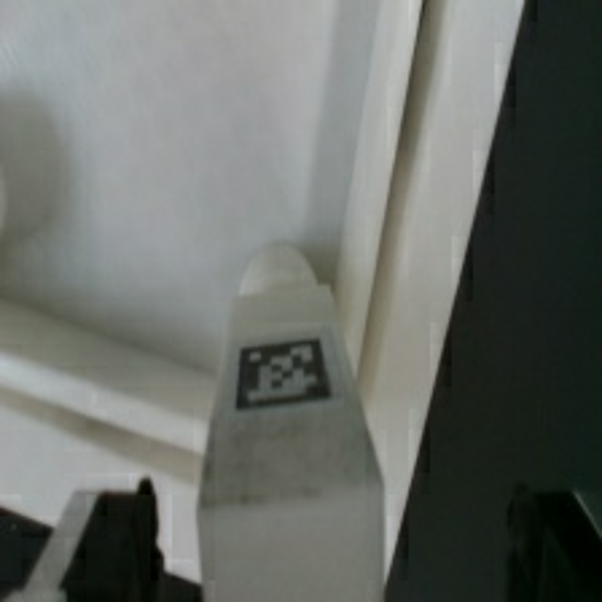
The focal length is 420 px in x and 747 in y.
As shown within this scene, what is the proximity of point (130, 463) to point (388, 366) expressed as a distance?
0.286ft

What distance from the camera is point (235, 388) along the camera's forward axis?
91 millimetres

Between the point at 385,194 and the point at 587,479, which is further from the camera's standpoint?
the point at 587,479

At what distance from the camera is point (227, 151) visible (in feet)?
0.508

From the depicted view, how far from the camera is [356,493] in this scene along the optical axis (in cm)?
7.2

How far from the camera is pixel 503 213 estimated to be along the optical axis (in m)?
0.172

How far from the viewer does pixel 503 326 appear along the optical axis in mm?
179

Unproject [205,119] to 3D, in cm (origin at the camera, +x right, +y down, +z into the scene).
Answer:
(-3.6, -3.6, 15.2)

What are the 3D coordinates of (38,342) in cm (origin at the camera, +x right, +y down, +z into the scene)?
(-8.8, 0.9, 14.0)

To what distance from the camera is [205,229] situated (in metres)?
0.158

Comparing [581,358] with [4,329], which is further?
[581,358]

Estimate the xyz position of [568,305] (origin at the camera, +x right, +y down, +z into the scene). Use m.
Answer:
(0.111, 0.002, 0.181)

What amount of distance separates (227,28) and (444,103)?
0.246 feet

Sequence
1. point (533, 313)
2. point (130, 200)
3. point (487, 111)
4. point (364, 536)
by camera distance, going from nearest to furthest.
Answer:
point (364, 536) < point (487, 111) < point (130, 200) < point (533, 313)

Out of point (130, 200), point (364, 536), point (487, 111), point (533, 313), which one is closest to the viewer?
point (364, 536)

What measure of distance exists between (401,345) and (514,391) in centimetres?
7.1

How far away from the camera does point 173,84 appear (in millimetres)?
150

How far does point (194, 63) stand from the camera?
0.490 feet

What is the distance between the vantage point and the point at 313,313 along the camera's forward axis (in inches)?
4.50

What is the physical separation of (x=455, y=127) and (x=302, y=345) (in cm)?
6.7

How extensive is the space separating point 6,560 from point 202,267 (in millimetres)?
105

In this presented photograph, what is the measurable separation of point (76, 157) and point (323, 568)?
125 millimetres

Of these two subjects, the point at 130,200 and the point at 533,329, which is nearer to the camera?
the point at 130,200
